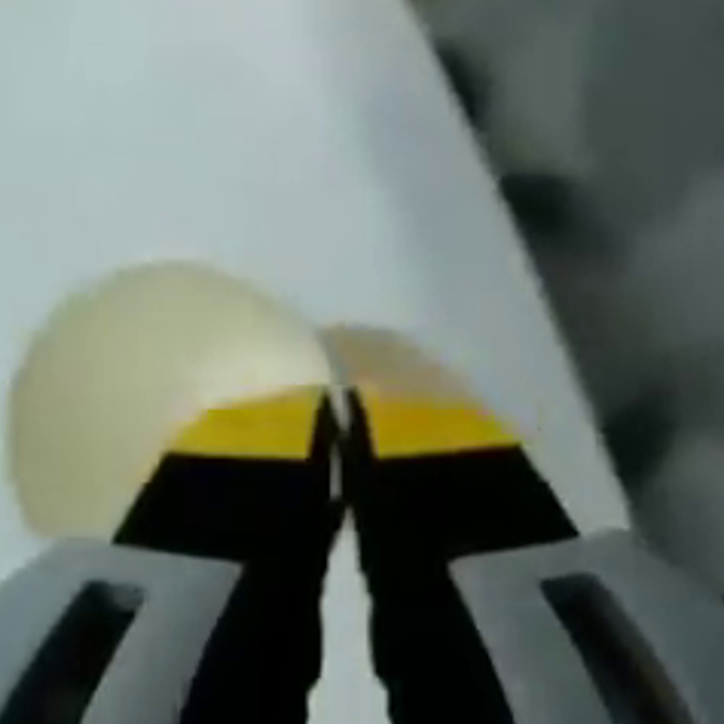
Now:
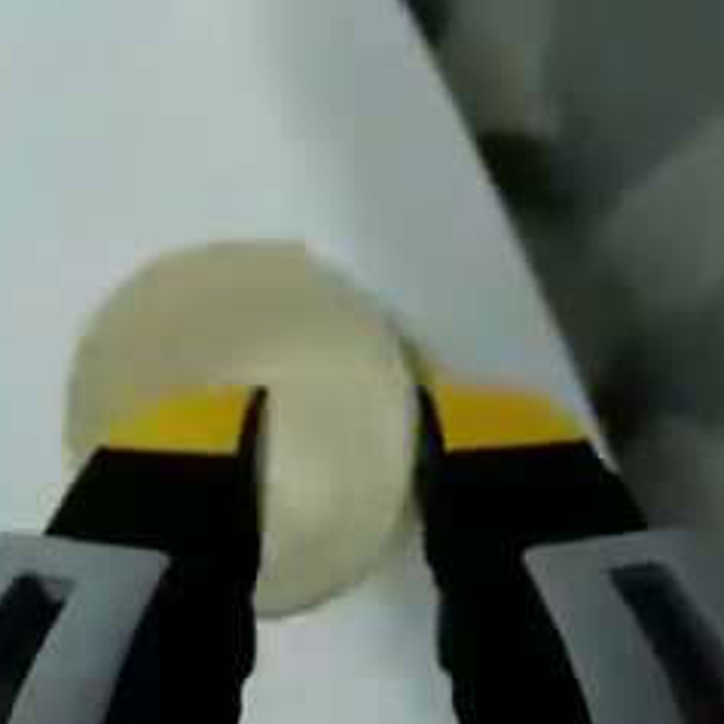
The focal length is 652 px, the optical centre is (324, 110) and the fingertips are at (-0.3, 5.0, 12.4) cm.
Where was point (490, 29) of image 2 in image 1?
[526, 96]
